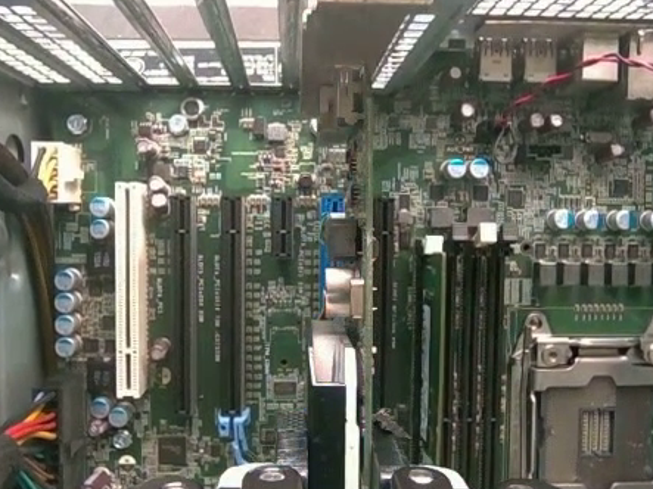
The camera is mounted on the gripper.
Point (291,112) farther than point (46,46) by?
approx. 6.6 centimeters

Find the distance between point (510,242) and the camera.
approx. 23.1 centimeters

For point (187,56) and the motherboard near (208,183), which is farther from the camera?
the motherboard near (208,183)

Distance, point (187,56) to point (55,405)?
approx. 14.0 centimeters

How far from the camera would you say point (232,199) is?
approx. 23.1 centimeters

Estimate how far from the lens point (55,405) is.
approx. 21.7 centimeters

What depth does the camera see point (220,312) at?
approx. 24.0 centimeters

